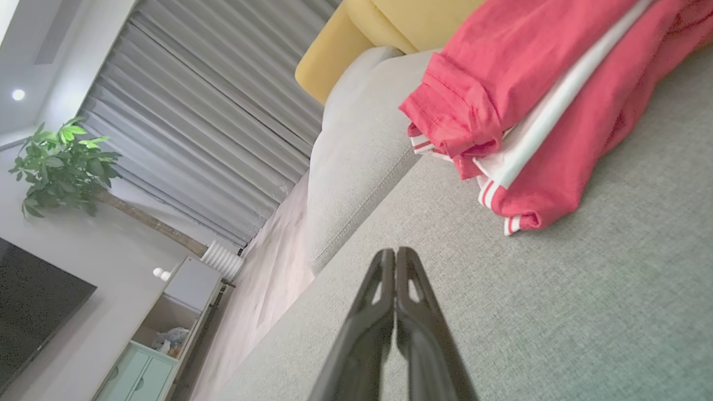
(1) Which one is farther, camera-wise: the point at column 294, row 232 or the point at column 411, row 39?
Solution: the point at column 294, row 232
(2) Let me know whether the point at column 659, row 120 is farther from the camera than 0.08 meters. Reply YES or NO.
Solution: YES
(3) what's the real distance the point at column 659, row 120 to the point at column 474, row 175
Solution: approximately 0.10 meters
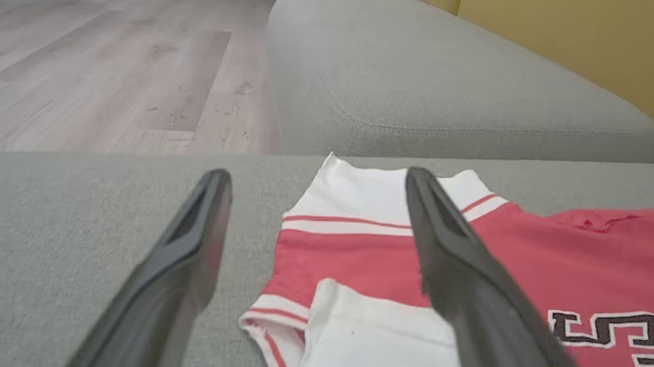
(4) Which one is farther, camera-wise: the point at column 85, row 227 or the point at column 21, row 28?
Solution: the point at column 21, row 28
(5) Let me know whether the point at column 616, row 78 is farther from the camera than 1.4 meters. Reply YES or NO.
Solution: NO
(6) what's the real distance the point at column 616, row 78 to the point at column 141, row 51
Solution: approximately 1.67 meters
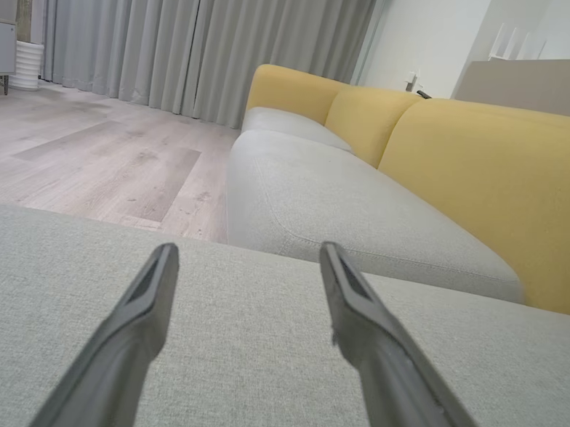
(7) Which one is farther, camera-wise: the point at column 188, row 86 or the point at column 131, row 216?
Solution: the point at column 188, row 86
(8) Let me know whether the point at column 518, row 57 is farther from the camera than 3 meters. Reply YES or NO.
Solution: NO
(9) what's the real distance the point at column 462, row 29 to the point at column 188, row 86
Solution: approximately 2.42 meters
